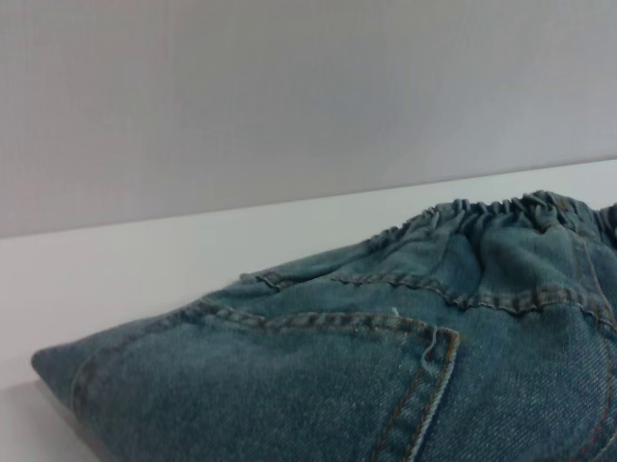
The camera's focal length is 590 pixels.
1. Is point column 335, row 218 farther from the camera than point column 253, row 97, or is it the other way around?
point column 335, row 218
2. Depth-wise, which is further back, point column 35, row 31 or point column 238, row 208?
point column 238, row 208
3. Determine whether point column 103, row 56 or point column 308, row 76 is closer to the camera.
point column 103, row 56
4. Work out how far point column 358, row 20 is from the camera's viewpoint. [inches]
14.9 inches
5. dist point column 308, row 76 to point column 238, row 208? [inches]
4.1 inches
